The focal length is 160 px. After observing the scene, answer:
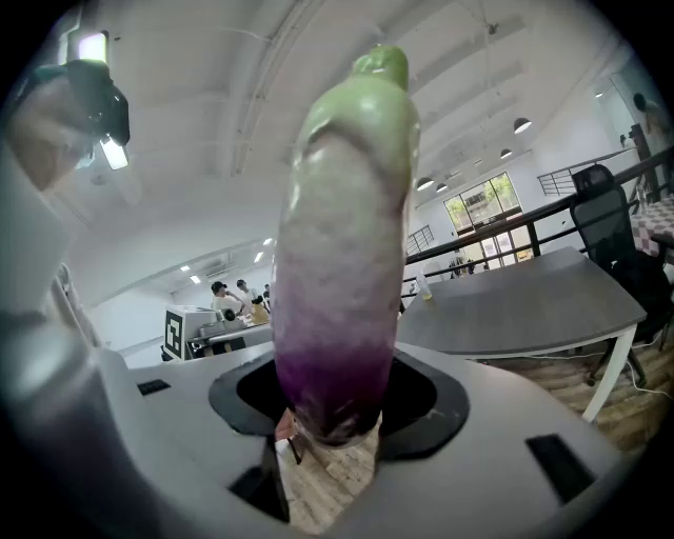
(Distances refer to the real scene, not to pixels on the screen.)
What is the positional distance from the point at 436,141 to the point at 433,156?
2.752 feet

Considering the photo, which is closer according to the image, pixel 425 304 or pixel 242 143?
pixel 425 304

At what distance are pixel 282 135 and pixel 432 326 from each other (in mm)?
3128

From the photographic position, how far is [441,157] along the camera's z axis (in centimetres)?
486.2

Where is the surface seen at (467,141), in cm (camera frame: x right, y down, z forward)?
(467.1, -441.6, 395.7)

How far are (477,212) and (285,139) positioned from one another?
26.609 ft

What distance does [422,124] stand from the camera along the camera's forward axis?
3.201 m

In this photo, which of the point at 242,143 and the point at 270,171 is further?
the point at 270,171

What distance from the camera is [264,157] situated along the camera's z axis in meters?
2.370

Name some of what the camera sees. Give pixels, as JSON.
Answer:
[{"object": "eggplant", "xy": [343, 262]}]

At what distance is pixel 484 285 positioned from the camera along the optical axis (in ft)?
2.563

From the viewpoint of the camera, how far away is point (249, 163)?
2264 millimetres

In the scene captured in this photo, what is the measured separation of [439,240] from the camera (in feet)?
22.177

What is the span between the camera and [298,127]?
7.027 ft

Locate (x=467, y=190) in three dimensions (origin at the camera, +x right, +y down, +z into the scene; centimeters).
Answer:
(604.0, -342.8, 588.6)

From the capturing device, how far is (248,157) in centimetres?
211.6

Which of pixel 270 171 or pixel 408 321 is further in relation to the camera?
pixel 270 171

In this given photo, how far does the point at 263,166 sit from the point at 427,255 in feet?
10.203
